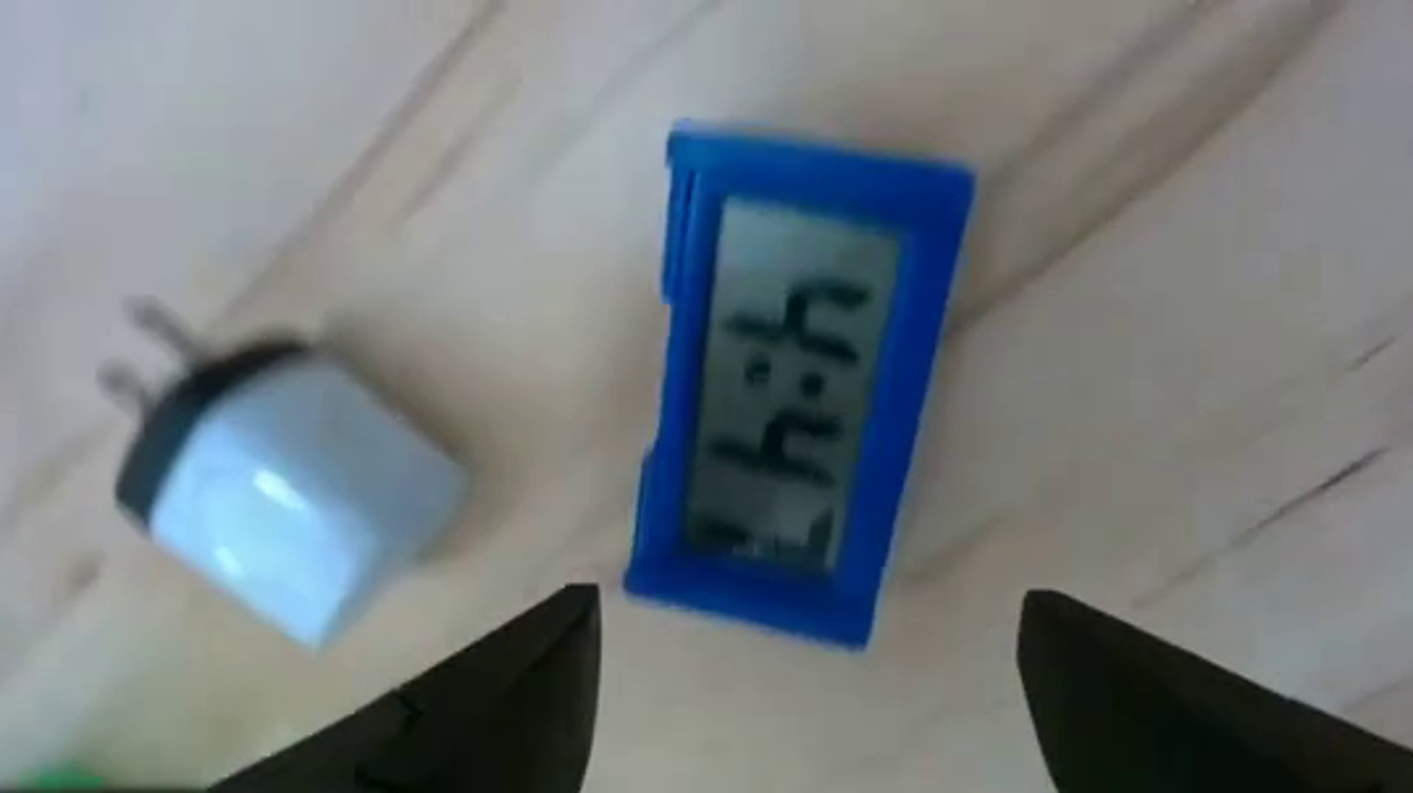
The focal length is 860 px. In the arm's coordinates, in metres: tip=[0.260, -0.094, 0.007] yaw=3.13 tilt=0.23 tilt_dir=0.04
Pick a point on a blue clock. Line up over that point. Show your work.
Blue clock: pixel (818, 227)
Going straight down, the gripper lands at: (830, 583)
Error right in the picture ≈ -0.004 m
Error up in the picture ≈ 0.048 m
Picture right, in the arm's axes = (cos(yaw), sin(yaw)) = (cos(3.13), sin(3.13)) = (-1.000, 0.012)
Picture up, in the arm's axes = (-sin(yaw), cos(yaw)) = (-0.012, -1.000)
Move = error right × picture right + error up × picture up = -0.004 × (-1.000, 0.012) + 0.048 × (-0.012, -1.000) = (0.003, -0.048) m
Goal = tip + move = (0.260, -0.094) + (0.003, -0.048) = (0.263, -0.142) m
Length of the move = √(0.003² + (-0.048)²) = 0.048 m
Lined up before moving (within 0.02 m)? 0.048 ≥ 0.02, so no
